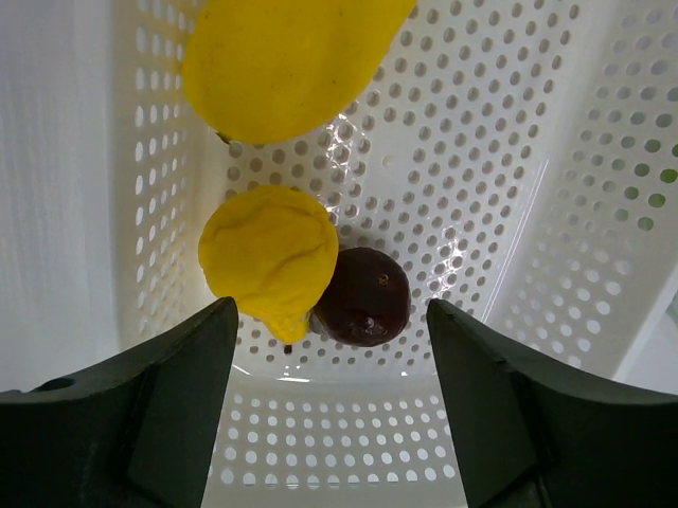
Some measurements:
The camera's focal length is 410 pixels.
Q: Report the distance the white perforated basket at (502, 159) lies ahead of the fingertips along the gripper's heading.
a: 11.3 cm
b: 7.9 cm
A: a
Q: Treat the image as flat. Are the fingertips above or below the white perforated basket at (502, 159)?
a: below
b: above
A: a
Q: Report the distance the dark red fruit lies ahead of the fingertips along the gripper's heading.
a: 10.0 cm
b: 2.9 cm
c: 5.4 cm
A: b
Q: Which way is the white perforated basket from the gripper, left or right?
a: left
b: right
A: b
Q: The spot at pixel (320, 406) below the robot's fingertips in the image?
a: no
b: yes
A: b
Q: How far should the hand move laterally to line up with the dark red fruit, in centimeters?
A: Right: 1.2 cm
